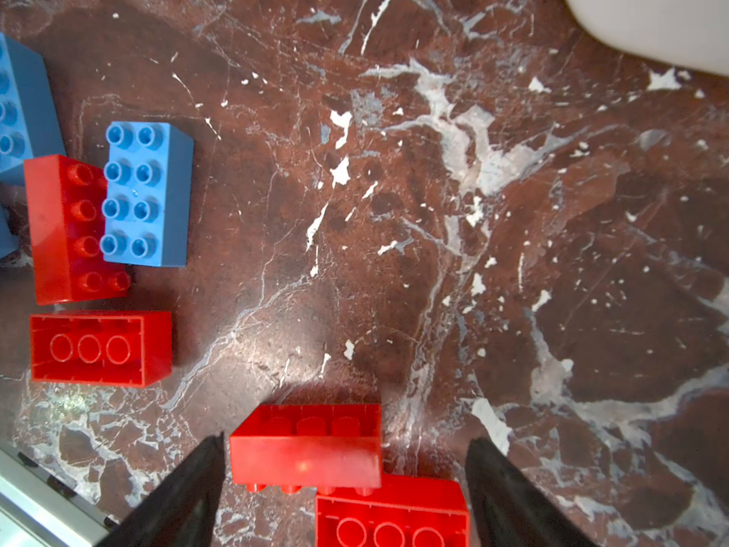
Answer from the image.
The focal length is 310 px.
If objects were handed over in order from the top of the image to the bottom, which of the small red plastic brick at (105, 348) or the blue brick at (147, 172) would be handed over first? the blue brick
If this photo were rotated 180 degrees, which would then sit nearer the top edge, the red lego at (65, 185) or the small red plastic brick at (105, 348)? the small red plastic brick
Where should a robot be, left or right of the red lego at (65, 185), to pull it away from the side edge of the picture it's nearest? right
